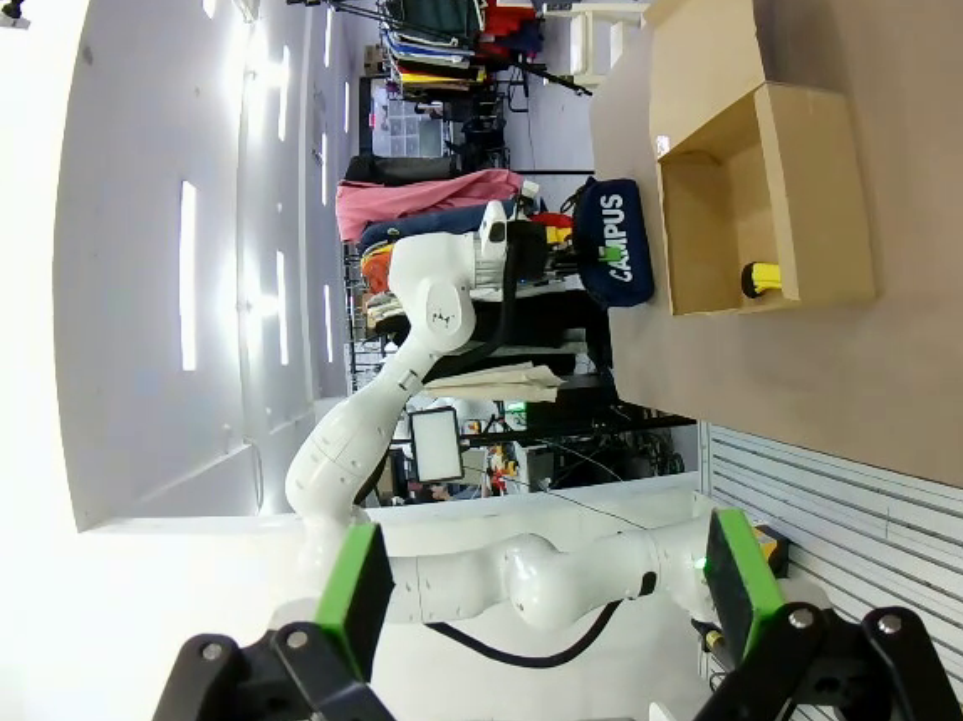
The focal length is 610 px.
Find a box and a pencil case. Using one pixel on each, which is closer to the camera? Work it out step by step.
Box: at (807, 191), depth: about 43.3 cm
Pencil case: at (606, 242), depth: about 91.1 cm
Compare the depths: 43.3 < 91.1
Closer to the camera: box
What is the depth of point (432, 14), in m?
3.920
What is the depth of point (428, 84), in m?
4.758
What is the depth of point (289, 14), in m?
4.960
